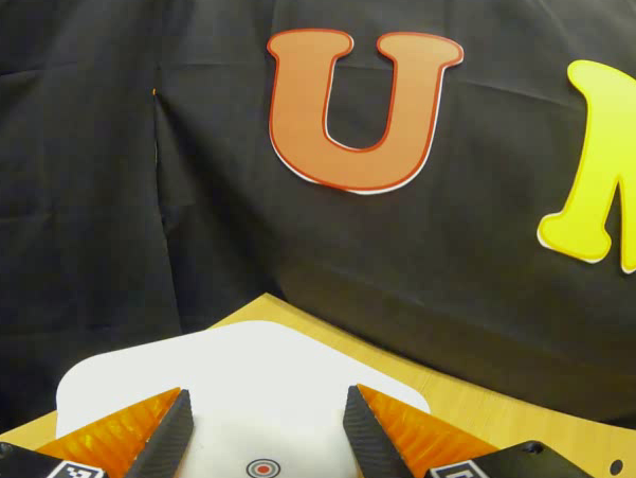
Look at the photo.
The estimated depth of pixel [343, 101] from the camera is 447 mm.
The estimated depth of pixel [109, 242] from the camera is 642 mm.
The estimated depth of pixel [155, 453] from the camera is 87 mm.
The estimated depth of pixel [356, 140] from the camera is 458 mm.
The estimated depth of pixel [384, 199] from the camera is 464 mm.
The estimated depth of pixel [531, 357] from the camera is 414 mm.
